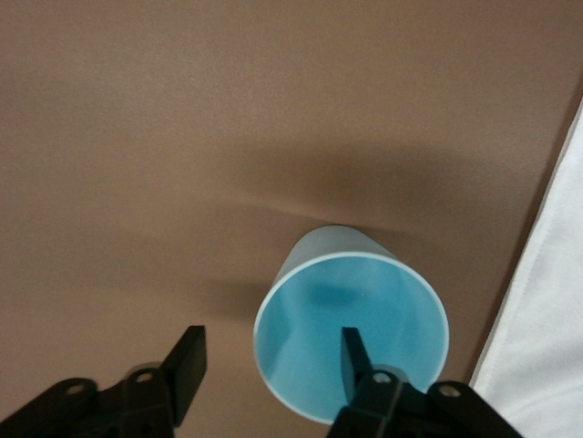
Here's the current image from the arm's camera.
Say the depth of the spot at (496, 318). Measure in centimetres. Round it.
Approx. 22 cm

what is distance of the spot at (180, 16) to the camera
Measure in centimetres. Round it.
Approx. 19 cm

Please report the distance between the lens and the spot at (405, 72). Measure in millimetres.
Approx. 191 mm

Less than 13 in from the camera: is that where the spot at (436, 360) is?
Yes

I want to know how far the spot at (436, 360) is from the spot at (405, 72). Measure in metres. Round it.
Approx. 0.15 m

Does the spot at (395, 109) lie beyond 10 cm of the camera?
Yes

